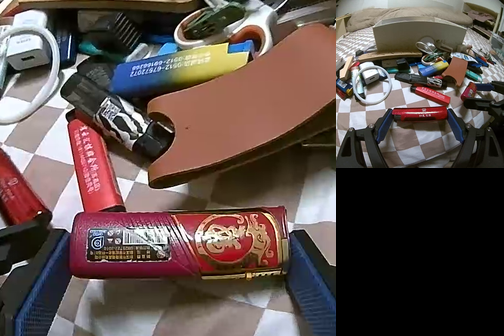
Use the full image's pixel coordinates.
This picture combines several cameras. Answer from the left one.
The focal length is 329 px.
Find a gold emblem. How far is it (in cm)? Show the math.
Location: (224, 241)
Endpoints: (194, 239), (271, 239)
Apparent size = 271 - 194 = 77 px
Actual size ~ 2.5 cm
Depth = focal length * actual size / apparent size = 329 * 2.5 / 77 = 10.7 cm
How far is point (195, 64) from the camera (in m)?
0.16
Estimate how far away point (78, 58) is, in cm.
24.4
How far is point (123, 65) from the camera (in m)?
0.18
